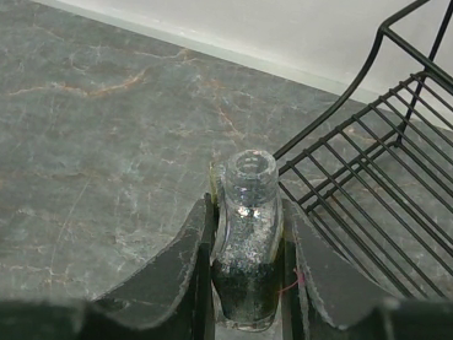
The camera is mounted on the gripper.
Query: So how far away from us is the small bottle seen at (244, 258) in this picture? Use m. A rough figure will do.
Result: The small bottle seen at (244, 258) lies at roughly 0.11 m from the camera.
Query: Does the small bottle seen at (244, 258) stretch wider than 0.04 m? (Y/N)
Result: N
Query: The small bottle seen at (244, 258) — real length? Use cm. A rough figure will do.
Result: The estimated length of the small bottle seen at (244, 258) is 4 cm.
